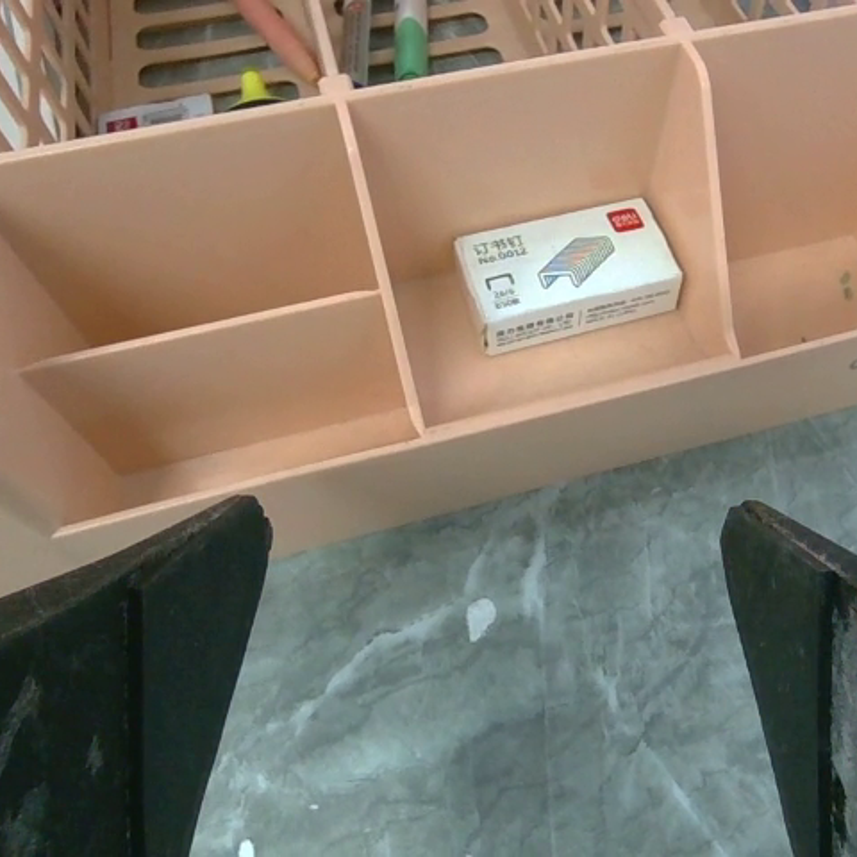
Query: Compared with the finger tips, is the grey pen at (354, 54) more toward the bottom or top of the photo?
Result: top
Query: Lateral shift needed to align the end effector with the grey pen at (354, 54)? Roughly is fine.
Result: 58 mm to the left
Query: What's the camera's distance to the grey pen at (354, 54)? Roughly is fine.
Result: 287 mm
